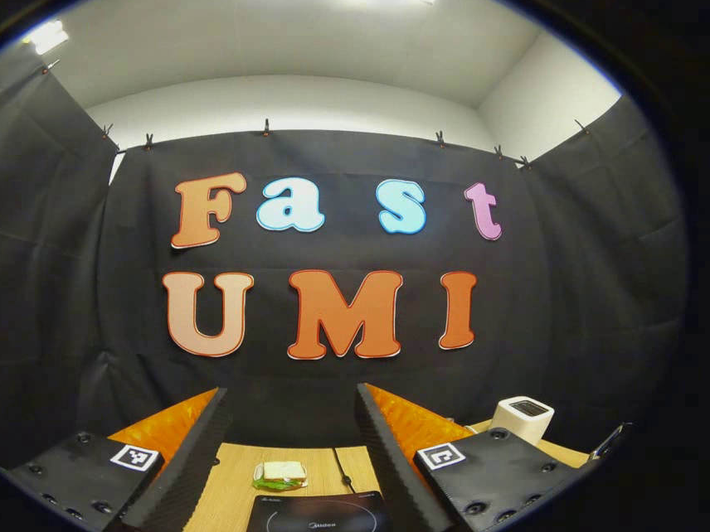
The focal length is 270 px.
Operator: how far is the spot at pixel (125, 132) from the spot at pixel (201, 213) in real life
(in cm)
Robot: Roughly 215.0 cm in a straight line.
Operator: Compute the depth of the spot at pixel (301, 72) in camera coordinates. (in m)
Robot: I'd say 2.016 m.
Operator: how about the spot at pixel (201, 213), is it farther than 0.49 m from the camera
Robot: yep
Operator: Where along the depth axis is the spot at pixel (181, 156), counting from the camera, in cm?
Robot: That's 81.5 cm.
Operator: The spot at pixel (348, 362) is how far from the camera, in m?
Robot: Looks like 0.791 m.
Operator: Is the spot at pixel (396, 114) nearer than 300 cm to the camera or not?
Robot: yep
